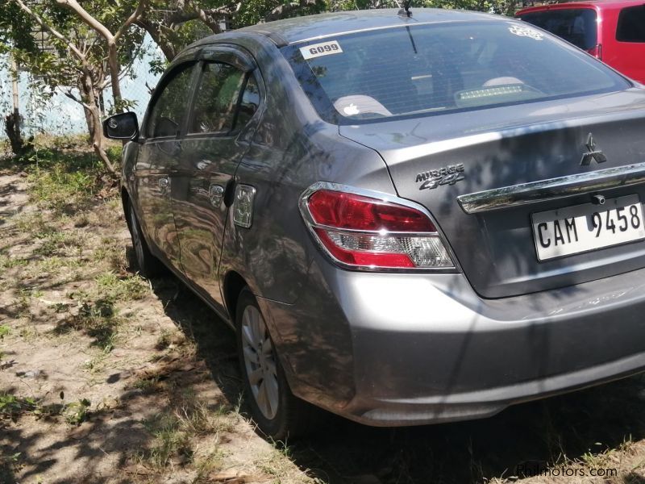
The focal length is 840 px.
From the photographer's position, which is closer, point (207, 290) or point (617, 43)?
point (207, 290)

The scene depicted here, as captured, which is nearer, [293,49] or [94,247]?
[293,49]

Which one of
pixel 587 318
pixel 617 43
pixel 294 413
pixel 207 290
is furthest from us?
pixel 617 43

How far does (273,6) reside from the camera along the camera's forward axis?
10508mm

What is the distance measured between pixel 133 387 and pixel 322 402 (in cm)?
161

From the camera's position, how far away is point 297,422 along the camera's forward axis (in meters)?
3.26

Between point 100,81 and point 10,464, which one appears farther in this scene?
point 100,81

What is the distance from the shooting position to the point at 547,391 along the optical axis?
107 inches

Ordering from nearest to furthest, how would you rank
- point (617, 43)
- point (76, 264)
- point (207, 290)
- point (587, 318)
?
point (587, 318), point (207, 290), point (76, 264), point (617, 43)

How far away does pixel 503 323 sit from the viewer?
2633 mm

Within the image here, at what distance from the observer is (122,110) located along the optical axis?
9.40 meters

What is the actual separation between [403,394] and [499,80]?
148 cm

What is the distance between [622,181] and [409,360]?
971 millimetres

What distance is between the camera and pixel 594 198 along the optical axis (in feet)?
9.23

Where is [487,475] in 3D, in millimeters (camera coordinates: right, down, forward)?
(613, 867, 3109)

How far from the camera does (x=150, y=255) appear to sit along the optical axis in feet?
19.1

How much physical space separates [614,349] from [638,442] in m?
0.68

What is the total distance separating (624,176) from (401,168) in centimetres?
79

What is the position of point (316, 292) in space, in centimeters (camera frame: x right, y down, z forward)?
(-2, 17, 277)

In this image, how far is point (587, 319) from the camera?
2.70m

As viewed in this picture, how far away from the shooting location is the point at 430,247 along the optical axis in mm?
2666

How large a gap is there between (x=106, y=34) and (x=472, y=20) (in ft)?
18.9

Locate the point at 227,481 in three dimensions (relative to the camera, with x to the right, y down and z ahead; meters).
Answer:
(-0.37, 0.92, 3.24)
